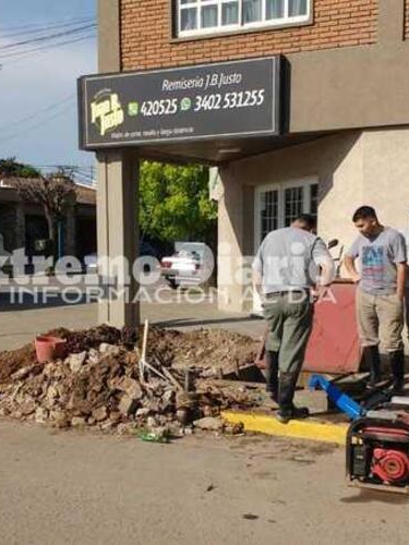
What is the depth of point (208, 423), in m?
6.477
